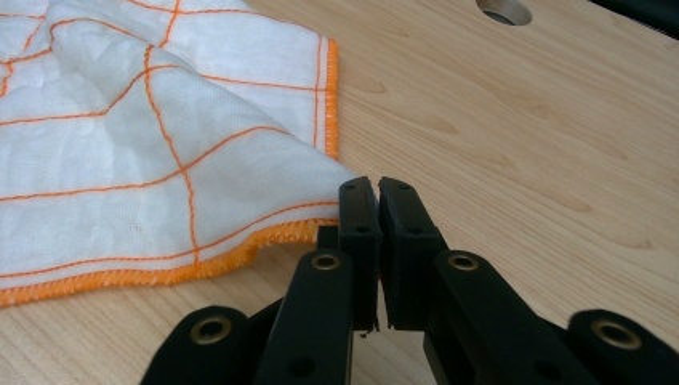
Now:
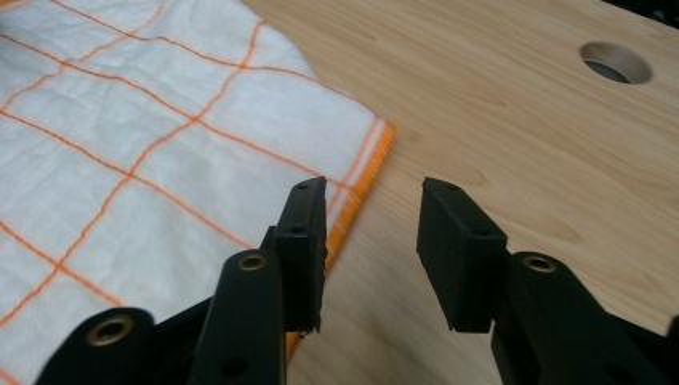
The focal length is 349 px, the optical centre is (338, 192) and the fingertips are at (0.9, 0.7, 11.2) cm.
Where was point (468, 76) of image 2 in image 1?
[379, 13]
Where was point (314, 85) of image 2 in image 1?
[261, 18]
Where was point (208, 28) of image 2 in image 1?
out of view
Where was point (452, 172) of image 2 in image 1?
[359, 83]
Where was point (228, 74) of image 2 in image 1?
[166, 19]
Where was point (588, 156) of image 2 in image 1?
[471, 75]
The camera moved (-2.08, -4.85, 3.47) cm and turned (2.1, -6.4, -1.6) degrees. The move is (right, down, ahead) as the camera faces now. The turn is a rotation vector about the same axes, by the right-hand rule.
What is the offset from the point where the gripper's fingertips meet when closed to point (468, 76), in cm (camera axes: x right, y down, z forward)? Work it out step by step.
Same point in image 1: (379, 13)
Lens distortion: small
Corrected for the turn = (379, 13) rotated by (-2.1, 6.4, 1.6) degrees = (423, 27)
Disparity in y = 27 − 76 = -49 px
Pixels from centre = 27 − 192 = -165 px
Depth = (focal length × move down − pixels from centre × move ahead) ÷ disparity = (349 × (-4.85) − (-165) × 3.47) ÷ (-49) = (-1692.65 − (-572.55)) ÷ (-49) = -1120.1 ÷ (-49) = 22.9 cm
Right of the camera = (x − centre x) × depth ÷ focal length = (468 − 338) × 22.9 ÷ 349 = 8.5 cm
Down from the camera = (y − centre y) × depth ÷ focal length = (76 − 192) × 22.9 ÷ 349 = -7.6 cm
From the fingertips = (right, down, depth) − fingertips = (8.5, -7.6, 22.9) − (0.9, 0.7, 11.2) = (7.6, -8.3, 11.7) cm
Between the fingers? no
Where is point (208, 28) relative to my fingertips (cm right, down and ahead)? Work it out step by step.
Same point in image 1: out of view, so can't triangulate
Depth ≈ 23.9 cm
Right of the camera = (x − centre x) × depth ÷ focal length = (208 − 338) × 23.9 ÷ 349 = -8.9 cm
Down from the camera = (y − centre y) × depth ÷ focal length = (28 − 192) × 23.9 ÷ 349 = -11.2 cm
From the fingertips = (right, down, depth) − fingertips = (-8.9, -11.2, 23.9) − (0.9, 0.7, 11.2) = (-9.8, -11.9, 12.7) cm
Between the fingers? no
